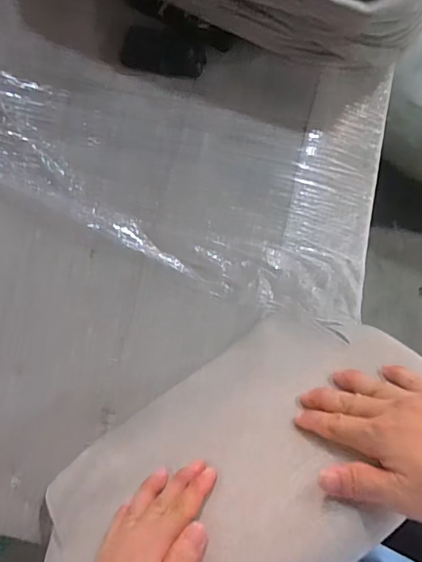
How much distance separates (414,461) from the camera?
0.309 meters

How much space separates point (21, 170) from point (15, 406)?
0.948 ft

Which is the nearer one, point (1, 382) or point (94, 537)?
point (94, 537)

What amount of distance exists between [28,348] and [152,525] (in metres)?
0.268

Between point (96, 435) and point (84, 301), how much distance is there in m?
0.160

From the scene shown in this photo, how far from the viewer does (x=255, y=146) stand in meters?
0.566

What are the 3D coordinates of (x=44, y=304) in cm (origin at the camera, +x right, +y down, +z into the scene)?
(-20.8, 2.9, 55.1)

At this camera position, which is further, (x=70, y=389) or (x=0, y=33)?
(x=0, y=33)

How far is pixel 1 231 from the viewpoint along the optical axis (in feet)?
1.826

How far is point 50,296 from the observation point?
55.2 centimetres

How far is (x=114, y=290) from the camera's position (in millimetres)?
539

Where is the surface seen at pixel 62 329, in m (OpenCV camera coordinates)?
(-0.181, 0.059, 0.540)

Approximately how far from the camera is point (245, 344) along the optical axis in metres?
0.522

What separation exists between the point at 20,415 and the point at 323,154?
490mm

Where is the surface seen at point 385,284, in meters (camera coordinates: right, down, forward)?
(0.497, 0.009, 1.258)

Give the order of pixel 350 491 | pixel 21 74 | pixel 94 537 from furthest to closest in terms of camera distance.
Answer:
pixel 21 74 → pixel 94 537 → pixel 350 491

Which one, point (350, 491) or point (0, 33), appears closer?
point (350, 491)

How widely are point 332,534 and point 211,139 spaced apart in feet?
1.480

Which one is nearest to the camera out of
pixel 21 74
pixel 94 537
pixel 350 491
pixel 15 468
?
pixel 350 491

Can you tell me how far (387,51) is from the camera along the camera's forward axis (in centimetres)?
56.5

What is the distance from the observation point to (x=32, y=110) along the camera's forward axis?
56.8 cm

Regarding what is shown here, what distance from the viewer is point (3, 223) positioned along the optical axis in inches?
21.94

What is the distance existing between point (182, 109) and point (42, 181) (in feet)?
0.660
